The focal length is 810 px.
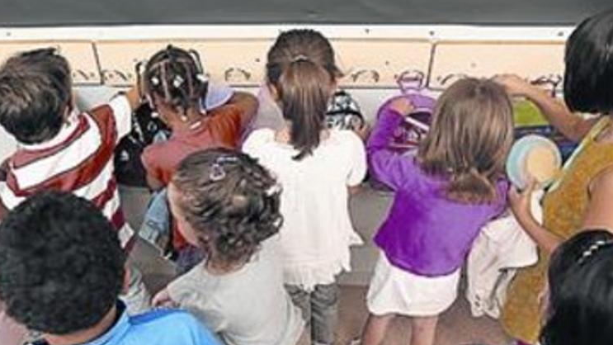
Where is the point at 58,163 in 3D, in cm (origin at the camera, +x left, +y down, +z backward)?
(54, -2, -177)

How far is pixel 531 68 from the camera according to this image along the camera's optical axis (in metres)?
2.01

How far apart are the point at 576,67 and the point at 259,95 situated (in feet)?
2.84

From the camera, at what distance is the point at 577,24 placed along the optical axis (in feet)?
6.37

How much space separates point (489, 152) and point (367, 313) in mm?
997

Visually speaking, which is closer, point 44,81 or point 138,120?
point 44,81

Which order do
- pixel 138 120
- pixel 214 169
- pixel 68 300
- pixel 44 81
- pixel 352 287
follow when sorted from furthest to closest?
pixel 352 287 > pixel 138 120 > pixel 44 81 > pixel 214 169 > pixel 68 300

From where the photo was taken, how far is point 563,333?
3.64 ft

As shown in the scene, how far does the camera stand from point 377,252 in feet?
7.95

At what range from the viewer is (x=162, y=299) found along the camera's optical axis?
62.9 inches

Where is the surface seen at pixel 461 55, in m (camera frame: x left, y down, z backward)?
(-0.38, -0.29, -1.99)

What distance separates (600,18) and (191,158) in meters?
0.75

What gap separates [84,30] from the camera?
200 cm

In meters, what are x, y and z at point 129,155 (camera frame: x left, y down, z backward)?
(0.44, -0.04, -1.99)

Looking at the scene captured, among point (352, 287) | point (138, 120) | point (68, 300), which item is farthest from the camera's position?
point (352, 287)

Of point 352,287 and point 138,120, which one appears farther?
point 352,287

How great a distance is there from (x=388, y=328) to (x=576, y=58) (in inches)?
48.3

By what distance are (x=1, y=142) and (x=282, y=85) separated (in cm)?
103

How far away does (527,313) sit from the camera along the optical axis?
1.83 metres

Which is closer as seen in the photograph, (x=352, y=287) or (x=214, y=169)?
(x=214, y=169)

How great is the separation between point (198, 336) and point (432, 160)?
0.63 meters

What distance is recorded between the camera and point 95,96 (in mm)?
2130

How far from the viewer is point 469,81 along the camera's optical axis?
1.61 metres
